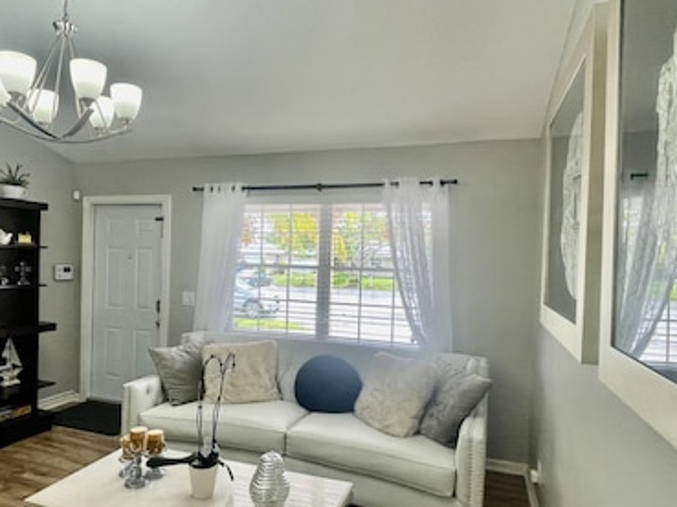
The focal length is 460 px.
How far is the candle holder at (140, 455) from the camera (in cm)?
208.6
